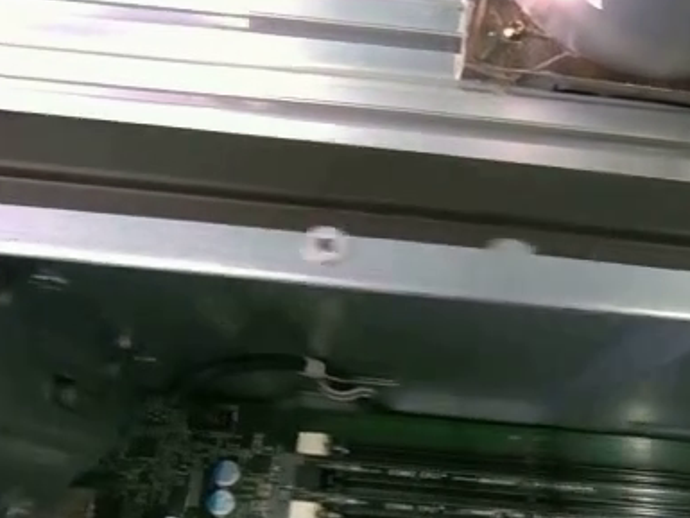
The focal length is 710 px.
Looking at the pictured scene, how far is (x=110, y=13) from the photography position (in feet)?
0.997

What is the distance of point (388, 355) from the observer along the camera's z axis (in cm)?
17.9

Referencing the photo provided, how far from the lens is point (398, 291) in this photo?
88 millimetres

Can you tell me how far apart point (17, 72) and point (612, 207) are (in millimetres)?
269

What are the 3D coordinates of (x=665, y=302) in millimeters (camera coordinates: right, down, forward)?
(41, 5, 87)

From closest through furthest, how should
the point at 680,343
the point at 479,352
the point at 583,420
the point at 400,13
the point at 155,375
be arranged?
the point at 680,343 < the point at 479,352 < the point at 155,375 < the point at 583,420 < the point at 400,13

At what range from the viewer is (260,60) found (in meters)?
0.296

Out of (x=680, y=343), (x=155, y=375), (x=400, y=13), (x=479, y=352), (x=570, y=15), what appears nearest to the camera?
(x=680, y=343)

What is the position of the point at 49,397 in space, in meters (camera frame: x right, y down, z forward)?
(-0.059, 0.028, 0.143)

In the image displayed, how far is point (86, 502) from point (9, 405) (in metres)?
0.082

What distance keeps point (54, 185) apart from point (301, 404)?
150 millimetres

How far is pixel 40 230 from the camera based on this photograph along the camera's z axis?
90mm

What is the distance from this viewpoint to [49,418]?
5.71 inches

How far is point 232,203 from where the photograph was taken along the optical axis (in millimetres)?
91

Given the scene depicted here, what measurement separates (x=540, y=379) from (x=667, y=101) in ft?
0.563

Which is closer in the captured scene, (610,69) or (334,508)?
(334,508)

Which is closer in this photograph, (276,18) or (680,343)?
(680,343)

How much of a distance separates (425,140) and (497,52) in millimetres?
51

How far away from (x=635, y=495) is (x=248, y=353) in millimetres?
135

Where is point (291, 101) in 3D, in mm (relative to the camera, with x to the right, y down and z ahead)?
(-21, -61, 289)

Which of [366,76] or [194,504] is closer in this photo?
[194,504]

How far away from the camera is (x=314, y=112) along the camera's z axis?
28.8 centimetres

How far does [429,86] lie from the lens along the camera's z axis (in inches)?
11.62
